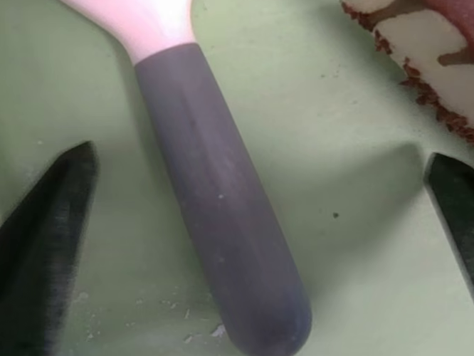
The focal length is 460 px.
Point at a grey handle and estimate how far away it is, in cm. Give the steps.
Pixel: (228, 213)
Endpoints: (183, 220), (262, 190)
Size in the image = sqrt((262 - 183)**2 + (220 - 190)**2) = 85 px
Real size ~ 2.2 cm
Depth = focal length * real size / size in the image = 460 * 2.2 / 85 = 11.9 cm
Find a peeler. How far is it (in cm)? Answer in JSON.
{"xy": [142, 11], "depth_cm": 11.3}
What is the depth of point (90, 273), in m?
0.134
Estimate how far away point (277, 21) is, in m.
0.124
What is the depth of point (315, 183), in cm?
13.2
